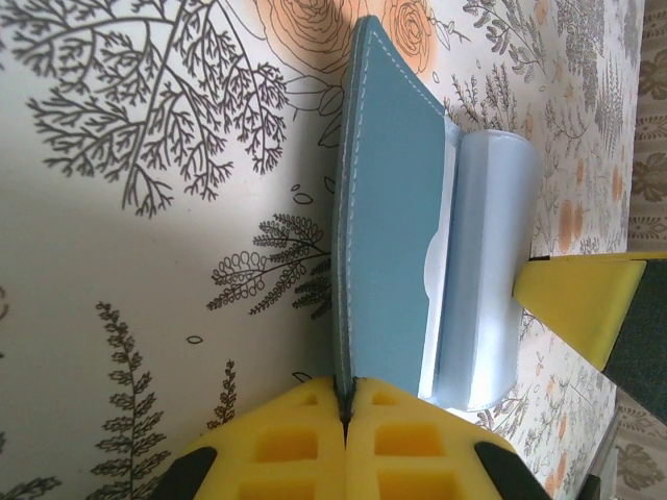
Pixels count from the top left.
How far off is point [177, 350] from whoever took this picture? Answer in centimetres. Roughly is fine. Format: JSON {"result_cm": 7}
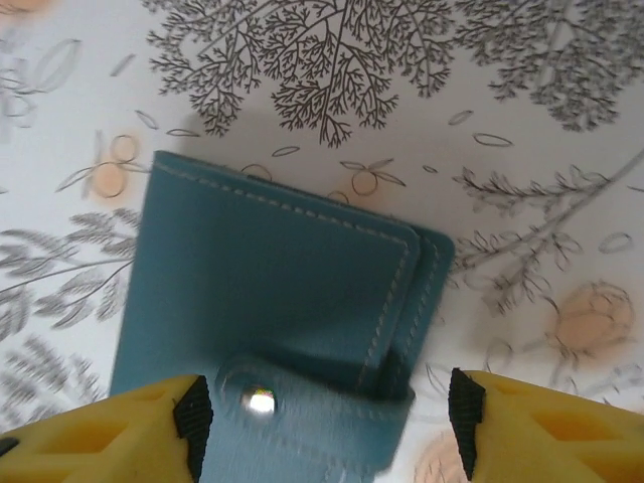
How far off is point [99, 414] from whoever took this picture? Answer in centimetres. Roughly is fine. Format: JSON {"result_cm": 7}
